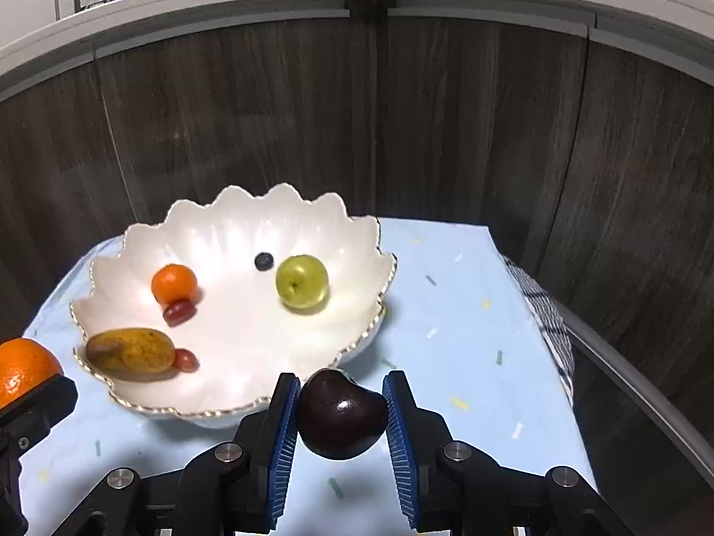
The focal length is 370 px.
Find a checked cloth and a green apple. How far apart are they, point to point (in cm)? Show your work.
Checked cloth: pixel (548, 330), depth ≈ 30.9 cm
Green apple: pixel (302, 282), depth ≈ 31.0 cm
Offset in the image plane ≈ 23.7 cm
Depth offset = 31.0 - 30.9 = 0.1 cm
Straight-line distance = √(offset in the image plane² + depth offset²) = √(23.7² + 0.1²) = 23.7 cm
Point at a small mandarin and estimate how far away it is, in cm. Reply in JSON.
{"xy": [175, 284], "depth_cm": 31.6}
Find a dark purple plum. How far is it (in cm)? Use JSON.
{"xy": [341, 414], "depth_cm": 9.9}
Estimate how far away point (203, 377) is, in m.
0.280
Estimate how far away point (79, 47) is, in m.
0.319
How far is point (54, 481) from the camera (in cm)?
19.4
